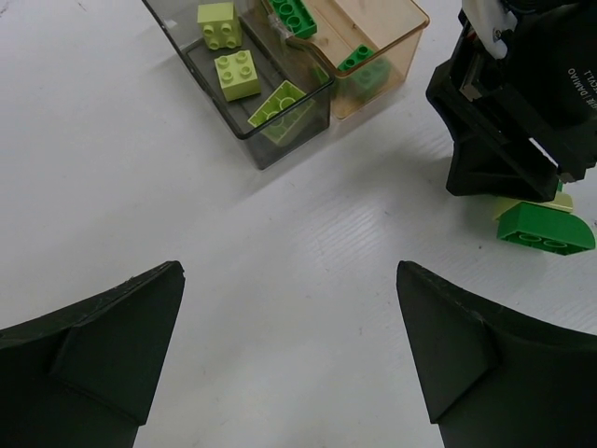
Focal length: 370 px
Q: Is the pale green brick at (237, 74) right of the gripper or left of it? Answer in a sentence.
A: The pale green brick at (237, 74) lies to the gripper's left.
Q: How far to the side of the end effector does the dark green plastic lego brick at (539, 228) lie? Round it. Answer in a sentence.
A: To line the gripper up with the dark green plastic lego brick at (539, 228), it needs to move 16 centimeters to the right.
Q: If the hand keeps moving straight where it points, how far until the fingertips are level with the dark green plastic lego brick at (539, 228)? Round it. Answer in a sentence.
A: Only counting the approach direction, the dark green plastic lego brick at (539, 228) is forward of the fingertip plane by 6 centimeters.
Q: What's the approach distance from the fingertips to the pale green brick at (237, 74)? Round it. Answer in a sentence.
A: Looking down the gripper's axis, the fingertips are behind the pale green brick at (237, 74) by 21 centimeters.
